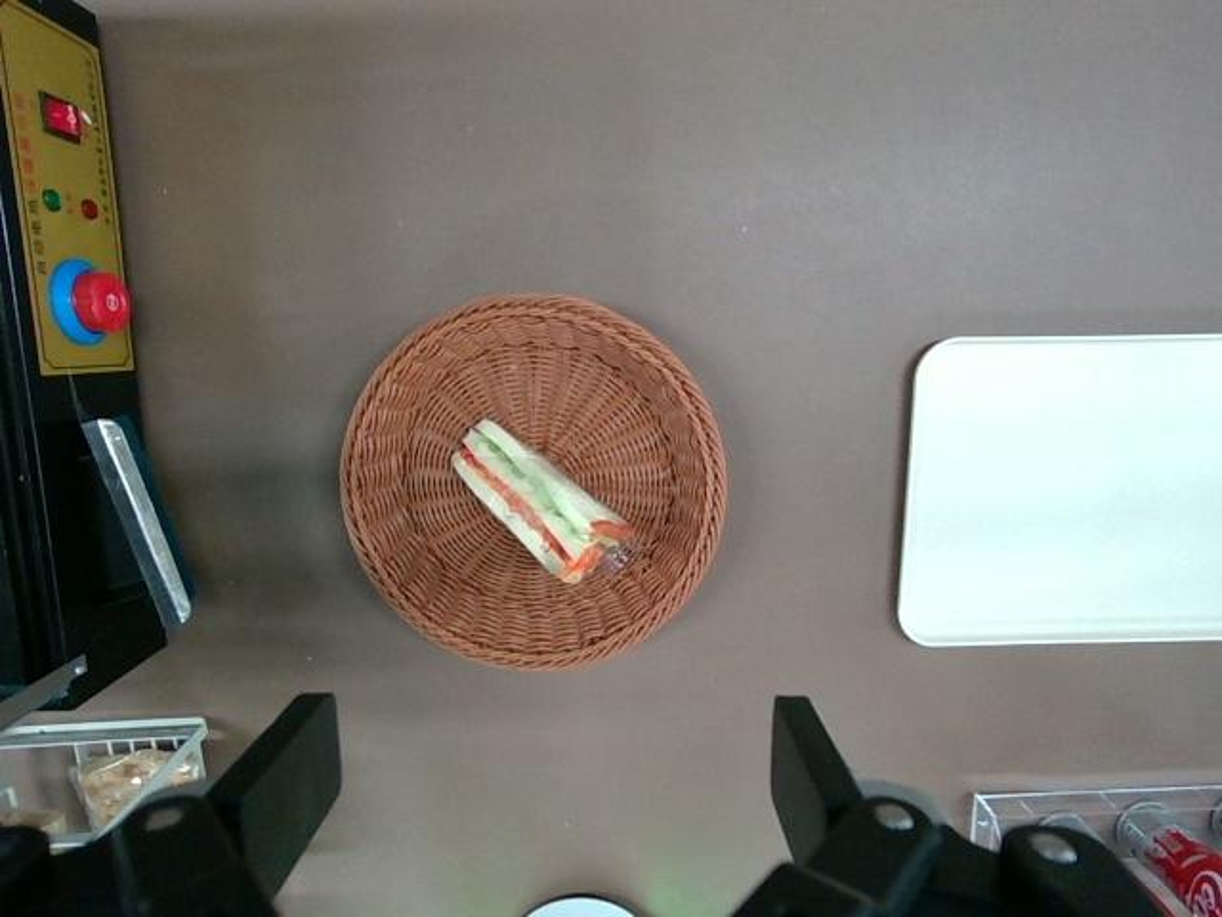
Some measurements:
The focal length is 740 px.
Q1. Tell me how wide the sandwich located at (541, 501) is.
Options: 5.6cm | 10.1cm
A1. 5.6cm

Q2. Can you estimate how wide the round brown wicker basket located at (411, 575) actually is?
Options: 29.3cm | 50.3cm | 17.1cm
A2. 29.3cm

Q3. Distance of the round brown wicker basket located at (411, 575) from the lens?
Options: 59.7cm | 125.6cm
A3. 59.7cm

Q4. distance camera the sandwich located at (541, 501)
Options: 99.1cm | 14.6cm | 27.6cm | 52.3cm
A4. 52.3cm

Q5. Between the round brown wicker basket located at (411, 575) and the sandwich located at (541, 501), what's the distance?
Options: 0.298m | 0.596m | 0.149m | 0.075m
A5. 0.149m

